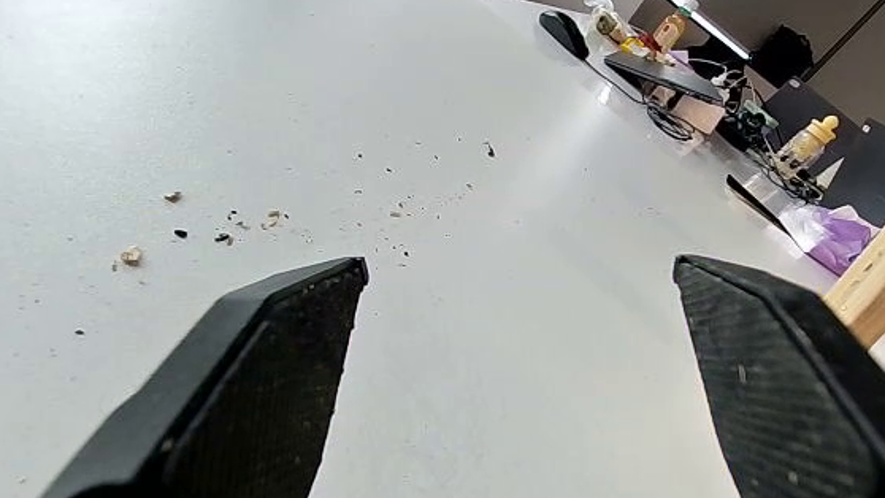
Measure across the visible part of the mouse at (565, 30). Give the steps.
Physical span ≈ 9.6 cm
Edges: (545, 11), (589, 52)
Span in pixels = √((589 − 545)² + (52 − 11)²) = 60 px
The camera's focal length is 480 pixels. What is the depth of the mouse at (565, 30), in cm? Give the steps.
Distance from the camera = focal length × physical span ÷ span in pixels = 480 × 9.6 ÷ 60 = 76.8 cm
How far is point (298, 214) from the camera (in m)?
0.169
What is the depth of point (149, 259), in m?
0.126
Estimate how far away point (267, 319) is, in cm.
6.6
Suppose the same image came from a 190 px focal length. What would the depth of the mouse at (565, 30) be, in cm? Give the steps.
Distance from the camera = focal length × physical span ÷ span in pixels = 190 × 9.6 ÷ 60 = 30.4 cm
